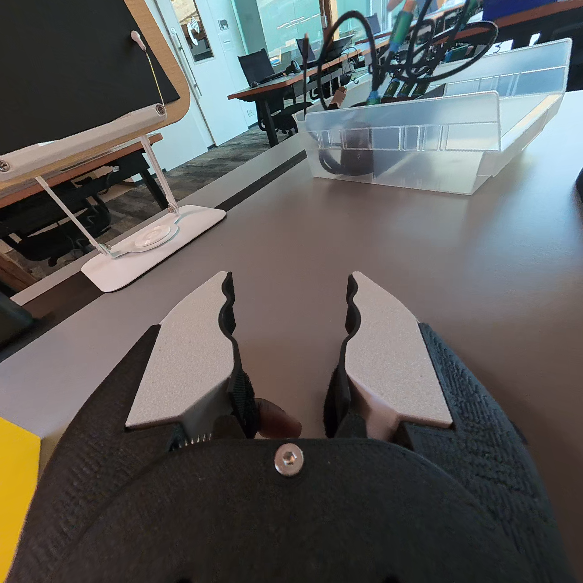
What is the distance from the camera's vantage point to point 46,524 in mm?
44

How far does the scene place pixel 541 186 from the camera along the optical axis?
0.882 ft

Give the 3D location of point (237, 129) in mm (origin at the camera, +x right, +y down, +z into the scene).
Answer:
(-1077, -3250, 4917)

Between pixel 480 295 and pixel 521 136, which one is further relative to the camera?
pixel 521 136

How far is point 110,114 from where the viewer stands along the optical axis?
310 millimetres

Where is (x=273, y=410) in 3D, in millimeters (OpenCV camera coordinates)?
(-12, 80, 165)

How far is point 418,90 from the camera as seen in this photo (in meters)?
0.380

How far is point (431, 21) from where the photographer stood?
0.394 meters

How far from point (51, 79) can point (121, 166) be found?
1344mm

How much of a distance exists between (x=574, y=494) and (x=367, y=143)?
14.19 inches

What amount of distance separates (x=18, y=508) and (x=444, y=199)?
0.453 metres

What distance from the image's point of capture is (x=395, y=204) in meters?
0.318

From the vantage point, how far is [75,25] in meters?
0.283

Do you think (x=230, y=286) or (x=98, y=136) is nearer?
(x=230, y=286)

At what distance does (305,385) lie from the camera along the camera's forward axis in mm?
175

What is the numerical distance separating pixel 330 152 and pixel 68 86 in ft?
1.098

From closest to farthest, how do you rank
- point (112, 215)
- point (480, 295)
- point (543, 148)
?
point (480, 295)
point (543, 148)
point (112, 215)
